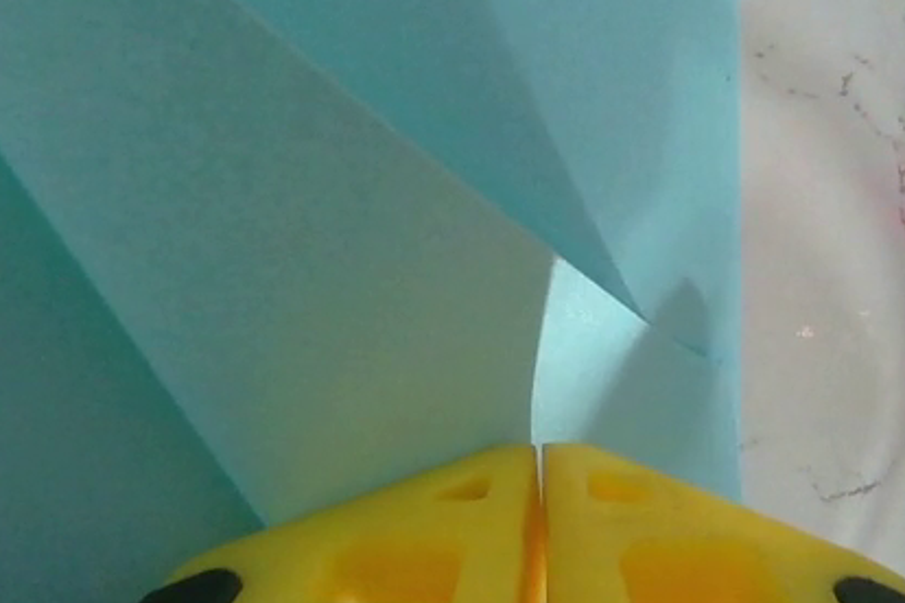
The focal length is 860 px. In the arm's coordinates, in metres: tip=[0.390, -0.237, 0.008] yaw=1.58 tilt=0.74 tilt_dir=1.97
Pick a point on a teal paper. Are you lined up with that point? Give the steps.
Teal paper: pixel (335, 247)
Spot straight below the gripper: (537, 487)
Error right in the image ≈ -0.024 m
Error up in the image ≈ 0.032 m
Image right, in the arm's axes = (cos(yaw), sin(yaw)) = (cos(1.58), sin(1.58)) = (-0.009, 1.000)
Image up, in the arm's axes = (-sin(yaw), cos(yaw)) = (-1.000, -0.009)
Move = error right · image right + error up · image up = -0.024 · (-0.009, 1.000) + 0.032 · (-1.000, -0.009) = (-0.032, -0.024) m
Goal = tip + move = (0.390, -0.237) + (-0.032, -0.024) = (0.358, -0.261) m
Distance to move = √((-0.032)² + (-0.024)²) = 0.040 m
Lined up (within 0.02 m)? 0.040 ≥ 0.02, so no
